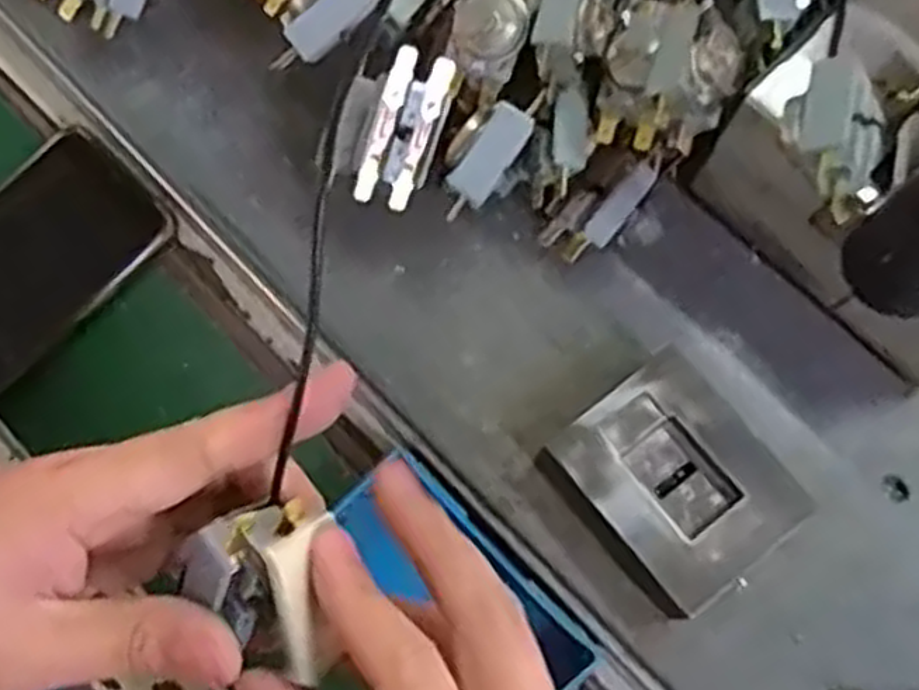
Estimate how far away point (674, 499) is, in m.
0.362
